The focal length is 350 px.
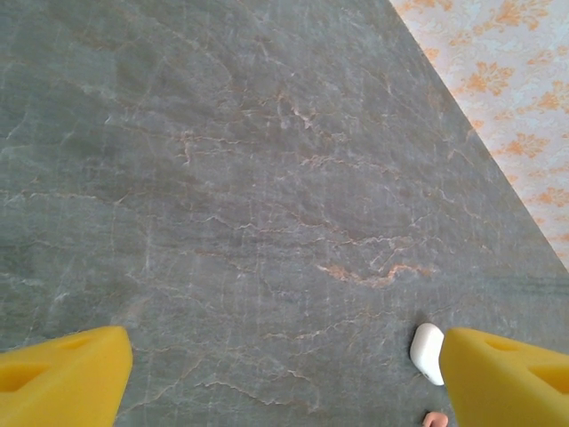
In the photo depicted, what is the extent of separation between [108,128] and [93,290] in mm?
85

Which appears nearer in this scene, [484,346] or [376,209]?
[484,346]

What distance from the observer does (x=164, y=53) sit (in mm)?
213

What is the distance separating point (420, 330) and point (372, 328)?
64 mm

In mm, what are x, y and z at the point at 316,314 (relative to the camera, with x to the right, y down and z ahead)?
(28, 77, 267)

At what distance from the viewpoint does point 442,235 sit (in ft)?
1.324

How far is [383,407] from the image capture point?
30.5 centimetres

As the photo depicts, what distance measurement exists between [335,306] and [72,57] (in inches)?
9.45

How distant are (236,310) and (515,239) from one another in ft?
1.704

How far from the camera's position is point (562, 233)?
0.671 m

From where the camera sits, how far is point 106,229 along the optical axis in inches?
7.13

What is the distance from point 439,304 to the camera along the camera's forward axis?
0.384m

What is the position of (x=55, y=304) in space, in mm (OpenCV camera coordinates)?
(-106, 43, 164)

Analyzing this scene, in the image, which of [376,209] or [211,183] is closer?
[211,183]

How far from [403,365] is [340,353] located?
0.299 ft

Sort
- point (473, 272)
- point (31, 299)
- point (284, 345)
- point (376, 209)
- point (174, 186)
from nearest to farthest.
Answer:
point (31, 299)
point (174, 186)
point (284, 345)
point (376, 209)
point (473, 272)

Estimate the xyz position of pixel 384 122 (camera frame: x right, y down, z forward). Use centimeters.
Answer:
(10.6, -9.3, 35.4)

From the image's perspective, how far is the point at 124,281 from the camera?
0.184m

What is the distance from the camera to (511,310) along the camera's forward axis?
0.511 meters

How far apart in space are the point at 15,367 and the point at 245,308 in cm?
16.8

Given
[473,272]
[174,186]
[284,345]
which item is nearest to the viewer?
[174,186]

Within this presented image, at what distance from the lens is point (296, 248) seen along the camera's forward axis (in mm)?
261

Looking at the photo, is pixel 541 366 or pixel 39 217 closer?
pixel 541 366
